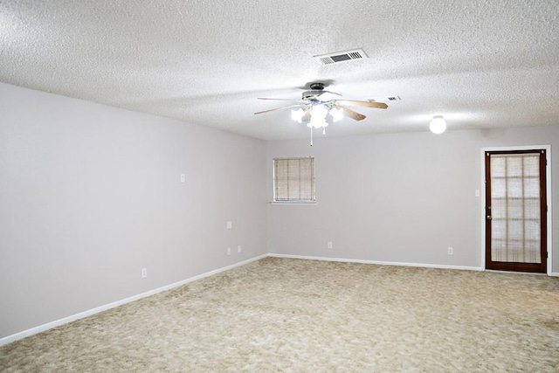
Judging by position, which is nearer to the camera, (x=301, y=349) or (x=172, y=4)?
(x=172, y=4)

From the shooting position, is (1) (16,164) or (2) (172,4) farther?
(1) (16,164)

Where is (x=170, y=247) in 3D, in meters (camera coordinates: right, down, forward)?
(-1.51, 0.85, 5.36)

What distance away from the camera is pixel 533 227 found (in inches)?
241

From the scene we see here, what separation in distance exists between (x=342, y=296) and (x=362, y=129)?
2867 millimetres

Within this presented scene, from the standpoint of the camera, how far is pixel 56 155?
12.8 ft

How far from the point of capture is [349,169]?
23.7 feet

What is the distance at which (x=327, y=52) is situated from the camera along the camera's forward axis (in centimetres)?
274

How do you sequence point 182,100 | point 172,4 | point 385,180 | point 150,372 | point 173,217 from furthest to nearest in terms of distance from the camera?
point 385,180 → point 173,217 → point 182,100 → point 150,372 → point 172,4

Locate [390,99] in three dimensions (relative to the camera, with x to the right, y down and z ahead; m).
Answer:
(1.21, -0.95, 4.21)

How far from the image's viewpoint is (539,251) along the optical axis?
19.9 ft

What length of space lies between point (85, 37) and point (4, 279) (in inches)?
93.0

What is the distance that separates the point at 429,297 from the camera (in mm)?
4805

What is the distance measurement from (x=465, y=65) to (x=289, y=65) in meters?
1.41

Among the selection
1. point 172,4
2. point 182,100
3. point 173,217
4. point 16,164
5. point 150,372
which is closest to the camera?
point 172,4

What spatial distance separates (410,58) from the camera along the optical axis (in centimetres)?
289

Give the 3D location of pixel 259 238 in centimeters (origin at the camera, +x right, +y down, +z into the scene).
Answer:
(-38, 101, 756)

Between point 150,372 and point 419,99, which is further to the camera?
point 419,99

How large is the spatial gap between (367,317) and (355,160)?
3642mm

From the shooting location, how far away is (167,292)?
16.8 ft

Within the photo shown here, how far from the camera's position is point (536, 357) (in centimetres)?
311

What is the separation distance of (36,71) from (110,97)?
37.8 inches

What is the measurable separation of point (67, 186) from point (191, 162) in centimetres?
200
